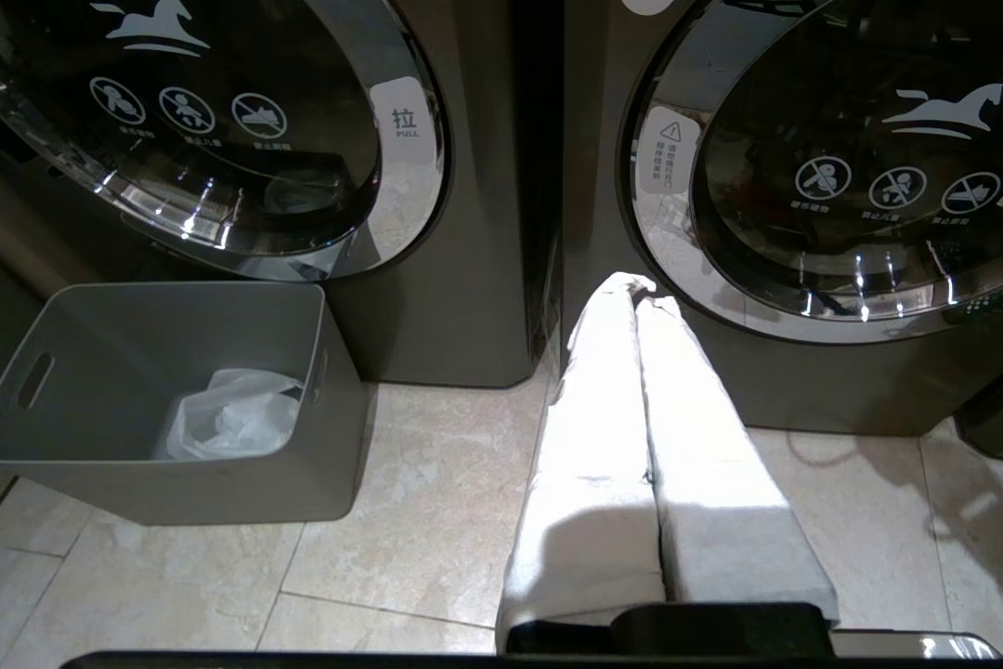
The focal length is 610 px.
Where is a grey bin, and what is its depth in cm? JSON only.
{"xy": [129, 342], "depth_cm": 92.4}
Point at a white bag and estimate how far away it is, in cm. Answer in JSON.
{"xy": [232, 419], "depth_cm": 86.8}
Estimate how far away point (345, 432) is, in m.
0.941
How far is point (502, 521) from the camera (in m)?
0.986
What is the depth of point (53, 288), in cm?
93.3
